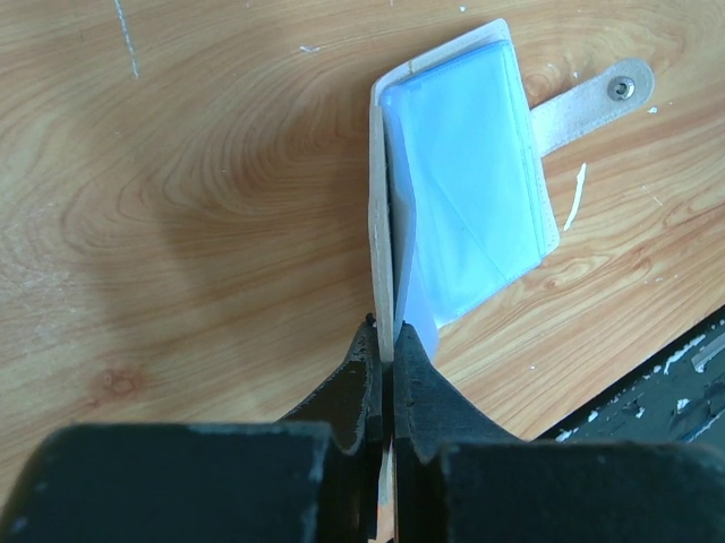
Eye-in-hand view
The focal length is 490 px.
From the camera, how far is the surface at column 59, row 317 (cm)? approx. 14.8 centimetres
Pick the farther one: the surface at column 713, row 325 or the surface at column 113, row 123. the surface at column 713, row 325
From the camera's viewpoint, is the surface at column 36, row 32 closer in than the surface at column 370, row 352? no
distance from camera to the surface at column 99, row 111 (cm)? approx. 14.6 centimetres
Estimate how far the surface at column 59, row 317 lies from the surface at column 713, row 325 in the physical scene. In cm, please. approx. 35.6 centimetres
